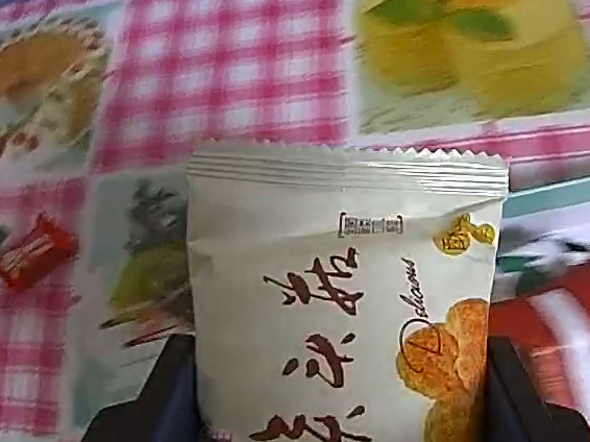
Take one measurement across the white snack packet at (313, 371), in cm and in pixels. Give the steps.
Real size: about 4.8 cm
Edge pixels: (197, 367), (483, 378)
Apparent size = sqrt((483 - 197)^2 + (378 - 367)^2) = 286 px
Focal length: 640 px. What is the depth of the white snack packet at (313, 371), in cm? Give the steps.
Depth = focal length * real size / apparent size = 640 * 4.8 / 286 = 10.7 cm
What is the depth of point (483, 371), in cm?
10.2
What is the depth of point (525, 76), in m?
0.274
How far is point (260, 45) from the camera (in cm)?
31.0
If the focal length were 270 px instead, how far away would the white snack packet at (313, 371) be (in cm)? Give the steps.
Depth = focal length * real size / apparent size = 270 * 4.8 / 286 = 4.5 cm
